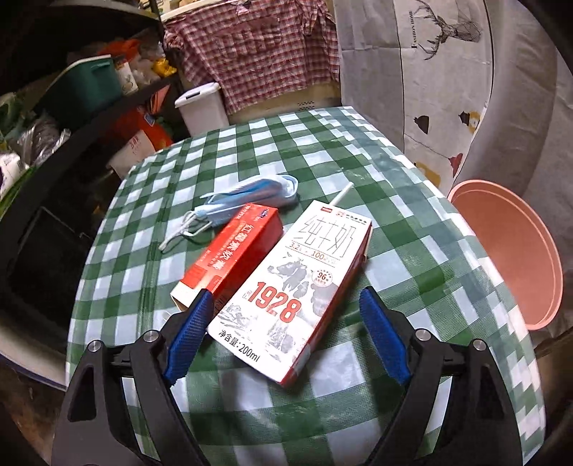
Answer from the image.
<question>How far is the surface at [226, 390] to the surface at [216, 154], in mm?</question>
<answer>319 mm</answer>
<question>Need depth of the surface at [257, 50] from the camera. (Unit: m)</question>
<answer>0.785 m</answer>
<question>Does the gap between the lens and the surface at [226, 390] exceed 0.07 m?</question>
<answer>yep</answer>
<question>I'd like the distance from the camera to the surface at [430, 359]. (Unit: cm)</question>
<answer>5.5 cm</answer>
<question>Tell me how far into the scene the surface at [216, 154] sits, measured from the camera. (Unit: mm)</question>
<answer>323 mm</answer>
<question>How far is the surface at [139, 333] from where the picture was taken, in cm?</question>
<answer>14.9 cm</answer>
